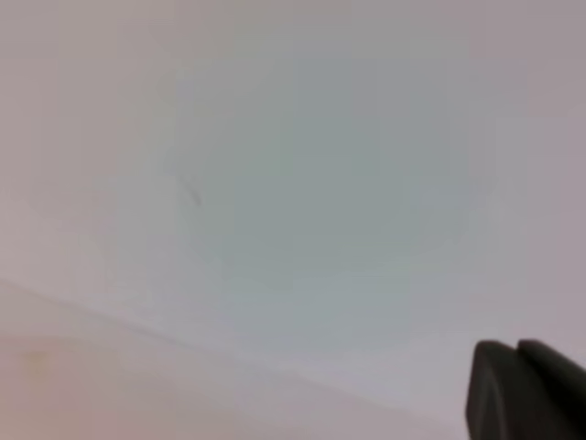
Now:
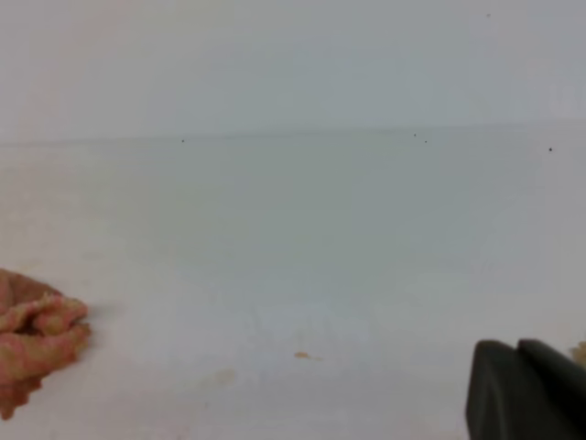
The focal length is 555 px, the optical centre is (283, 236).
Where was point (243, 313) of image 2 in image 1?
out of view
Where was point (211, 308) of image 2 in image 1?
out of view
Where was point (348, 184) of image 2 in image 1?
out of view
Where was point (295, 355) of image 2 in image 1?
out of view
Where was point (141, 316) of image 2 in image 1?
out of view
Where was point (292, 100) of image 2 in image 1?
[314, 362]
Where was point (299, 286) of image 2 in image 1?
out of view
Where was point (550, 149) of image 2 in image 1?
out of view
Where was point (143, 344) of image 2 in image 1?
out of view
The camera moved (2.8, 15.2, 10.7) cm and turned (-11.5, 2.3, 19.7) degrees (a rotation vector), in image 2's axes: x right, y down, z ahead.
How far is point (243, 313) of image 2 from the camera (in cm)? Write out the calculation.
In image 1: out of view, so can't triangulate
Estimated depth ≈ 37.6 cm
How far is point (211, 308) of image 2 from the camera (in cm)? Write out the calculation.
In image 1: out of view, so can't triangulate
Estimated depth ≈ 38.0 cm
